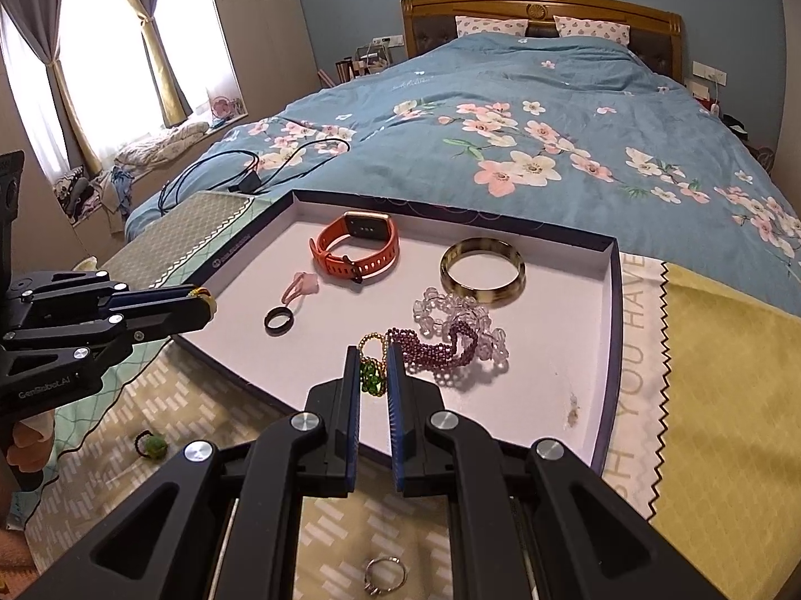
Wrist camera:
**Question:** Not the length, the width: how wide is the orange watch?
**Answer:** Roughly 66 millimetres.

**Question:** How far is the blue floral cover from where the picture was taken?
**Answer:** 618 millimetres, roughly.

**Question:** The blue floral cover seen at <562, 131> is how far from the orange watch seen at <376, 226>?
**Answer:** Roughly 600 millimetres in a straight line.

